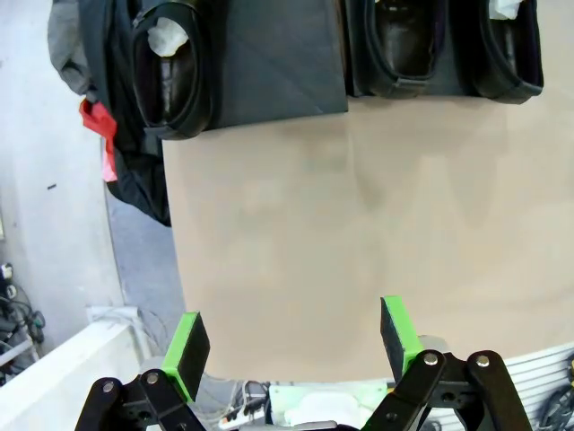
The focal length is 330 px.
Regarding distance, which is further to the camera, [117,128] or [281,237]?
[117,128]

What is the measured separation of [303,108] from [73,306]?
1933 mm

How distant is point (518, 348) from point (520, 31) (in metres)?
0.456

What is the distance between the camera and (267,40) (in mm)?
307

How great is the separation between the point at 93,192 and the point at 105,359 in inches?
32.64

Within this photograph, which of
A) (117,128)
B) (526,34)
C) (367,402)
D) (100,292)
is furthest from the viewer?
(100,292)

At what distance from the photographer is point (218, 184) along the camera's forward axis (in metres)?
0.424

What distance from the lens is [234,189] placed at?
0.422 m

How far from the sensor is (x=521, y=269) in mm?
387

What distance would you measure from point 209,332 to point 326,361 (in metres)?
0.180

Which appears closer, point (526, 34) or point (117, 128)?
point (526, 34)

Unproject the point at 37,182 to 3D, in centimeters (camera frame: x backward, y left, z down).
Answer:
(-150.8, 150.0, -22.6)

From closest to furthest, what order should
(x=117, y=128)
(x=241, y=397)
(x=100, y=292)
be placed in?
(x=117, y=128)
(x=241, y=397)
(x=100, y=292)

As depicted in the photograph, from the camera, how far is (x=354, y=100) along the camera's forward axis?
0.383 metres

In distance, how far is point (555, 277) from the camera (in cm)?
38.0

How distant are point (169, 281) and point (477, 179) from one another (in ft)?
4.551

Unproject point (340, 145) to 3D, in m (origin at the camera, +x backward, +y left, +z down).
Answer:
(-0.395, -0.062, -0.094)

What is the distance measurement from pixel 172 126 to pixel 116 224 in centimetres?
141.1

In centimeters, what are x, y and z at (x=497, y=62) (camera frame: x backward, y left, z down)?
(-22.0, -18.0, -13.8)

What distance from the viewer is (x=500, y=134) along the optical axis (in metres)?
0.362

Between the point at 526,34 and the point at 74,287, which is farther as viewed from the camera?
the point at 74,287

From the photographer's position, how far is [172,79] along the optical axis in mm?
293

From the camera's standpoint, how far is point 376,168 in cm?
39.4
